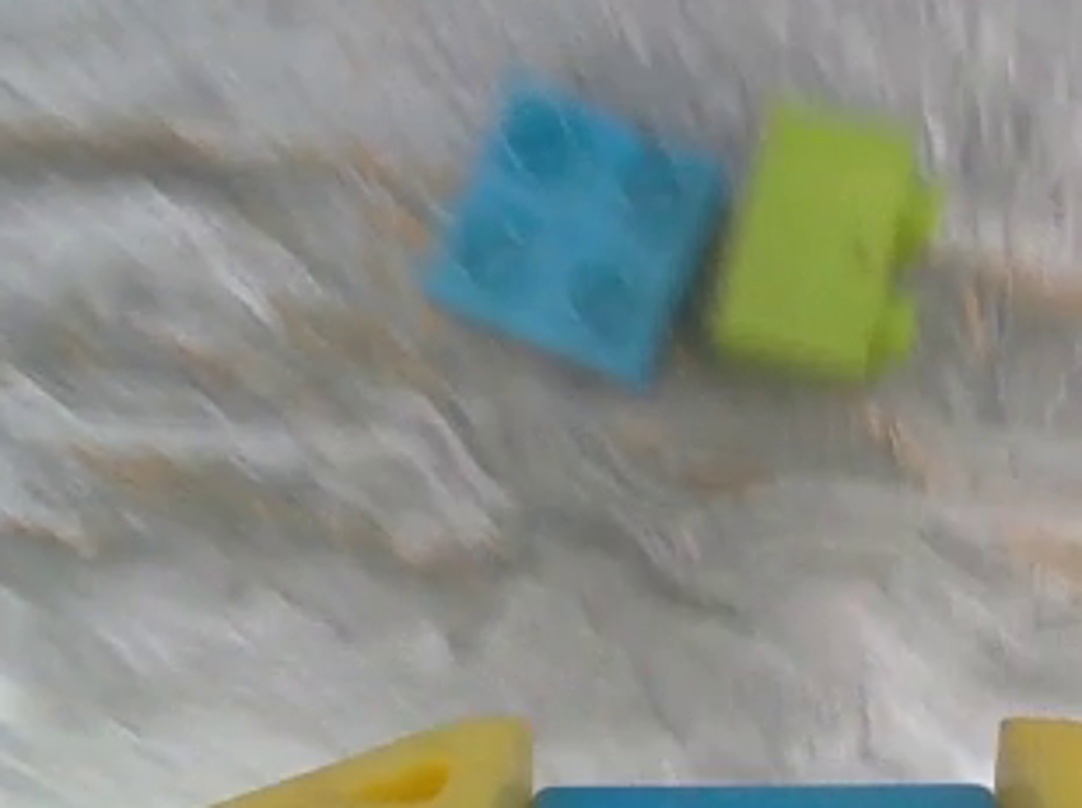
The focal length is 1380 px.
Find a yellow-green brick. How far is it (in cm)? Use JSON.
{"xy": [842, 204], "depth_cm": 17.2}
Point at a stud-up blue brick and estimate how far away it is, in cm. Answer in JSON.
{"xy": [583, 222], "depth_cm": 18.2}
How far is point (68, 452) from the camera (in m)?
0.192
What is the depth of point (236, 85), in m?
0.202
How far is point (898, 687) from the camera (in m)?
0.193
